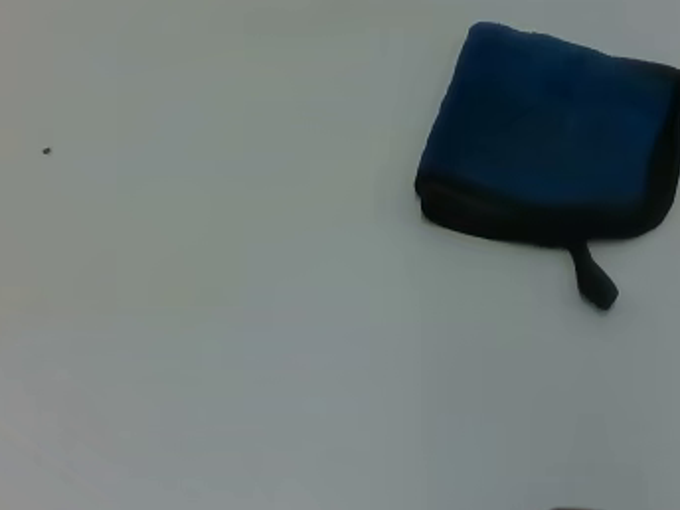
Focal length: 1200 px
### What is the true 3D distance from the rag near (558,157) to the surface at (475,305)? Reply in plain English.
It's about 3.3 inches.

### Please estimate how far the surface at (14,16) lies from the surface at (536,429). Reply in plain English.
Around 13.6 inches.

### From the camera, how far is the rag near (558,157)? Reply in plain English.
Maybe 22.1 inches.

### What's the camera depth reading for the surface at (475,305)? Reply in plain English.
About 21.2 inches from the camera.

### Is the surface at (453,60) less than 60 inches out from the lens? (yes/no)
Yes.

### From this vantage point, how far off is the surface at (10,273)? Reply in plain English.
I'd estimate 21.7 inches.

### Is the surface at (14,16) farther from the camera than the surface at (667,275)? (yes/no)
Yes.

